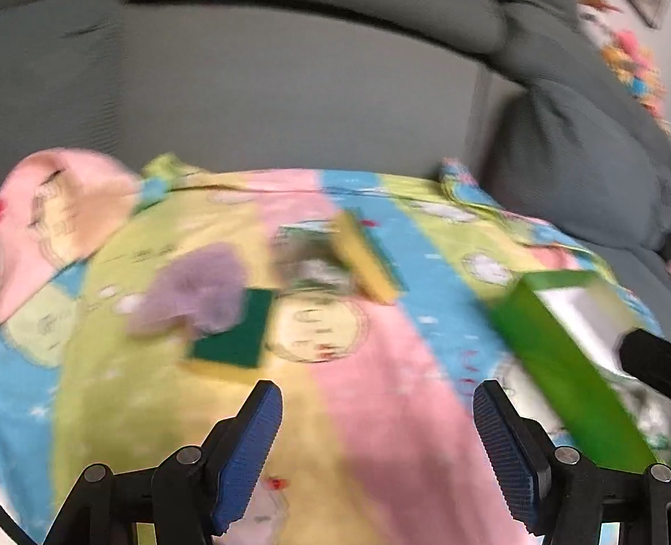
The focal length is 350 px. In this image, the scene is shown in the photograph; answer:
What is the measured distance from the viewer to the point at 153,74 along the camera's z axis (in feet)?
1.51

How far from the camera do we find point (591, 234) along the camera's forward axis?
71.9 cm

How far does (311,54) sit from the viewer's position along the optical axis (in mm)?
535

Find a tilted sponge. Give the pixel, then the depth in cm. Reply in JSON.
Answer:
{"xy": [366, 256], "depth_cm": 33.0}

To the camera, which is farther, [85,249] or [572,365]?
[85,249]

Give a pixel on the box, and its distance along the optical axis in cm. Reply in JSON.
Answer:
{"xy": [565, 361], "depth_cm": 27.7}

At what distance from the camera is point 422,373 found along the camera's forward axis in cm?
30.5

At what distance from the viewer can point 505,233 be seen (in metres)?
0.59

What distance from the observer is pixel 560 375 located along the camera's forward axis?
281 mm

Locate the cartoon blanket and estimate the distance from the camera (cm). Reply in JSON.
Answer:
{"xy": [360, 474], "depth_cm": 22.5}

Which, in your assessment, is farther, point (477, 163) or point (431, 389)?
point (477, 163)

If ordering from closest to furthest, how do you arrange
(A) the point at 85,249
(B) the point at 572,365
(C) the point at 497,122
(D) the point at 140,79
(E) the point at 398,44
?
(B) the point at 572,365
(A) the point at 85,249
(D) the point at 140,79
(E) the point at 398,44
(C) the point at 497,122

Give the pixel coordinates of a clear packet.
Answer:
(303, 258)

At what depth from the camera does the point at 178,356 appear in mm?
281

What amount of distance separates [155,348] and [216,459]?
0.25 metres

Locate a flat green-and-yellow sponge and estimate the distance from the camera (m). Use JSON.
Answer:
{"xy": [230, 341], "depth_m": 0.270}

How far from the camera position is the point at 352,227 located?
329 mm

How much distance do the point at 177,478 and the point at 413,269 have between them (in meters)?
0.40

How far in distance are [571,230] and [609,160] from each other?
21.0 centimetres

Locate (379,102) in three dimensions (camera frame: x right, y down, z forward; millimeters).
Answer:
(76, -329, 614)

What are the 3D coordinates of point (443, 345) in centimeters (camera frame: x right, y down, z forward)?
(10.9, 7.4, 33.8)

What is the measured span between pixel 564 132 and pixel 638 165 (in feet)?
1.34
